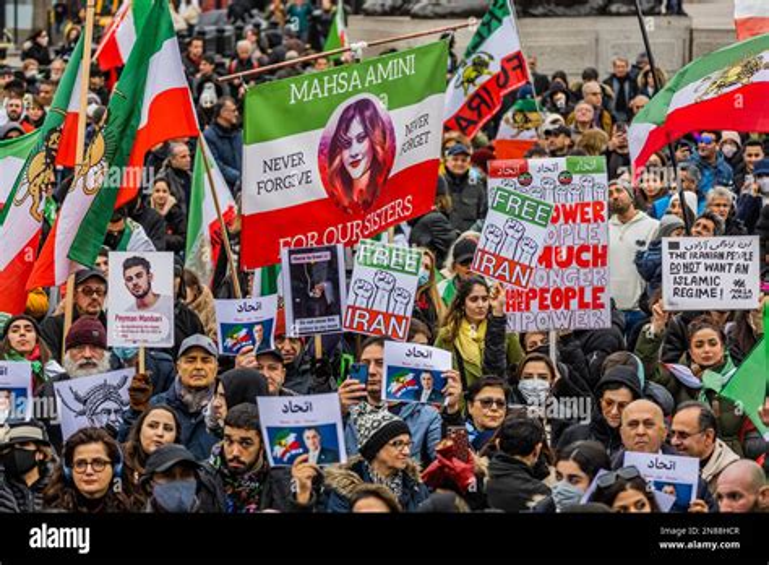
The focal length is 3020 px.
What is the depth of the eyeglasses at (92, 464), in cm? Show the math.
Edges: (72, 466), (110, 464)
Physical size: about 16.2 cm
Apparent size = sqrt((110 - 72)^2 + (466 - 464)^2) = 38 px
Distance from the camera = focal length * physical size / apparent size = 3020 * 16.2 / 38 = 1287.5 cm
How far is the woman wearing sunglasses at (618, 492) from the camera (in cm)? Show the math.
Edges: (586, 501), (657, 503)
Physical size: about 28.3 cm
Apparent size = sqrt((657 - 586)^2 + (503 - 501)^2) = 71 px
Distance from the camera = focal length * physical size / apparent size = 3020 * 28.3 / 71 = 1203.7 cm
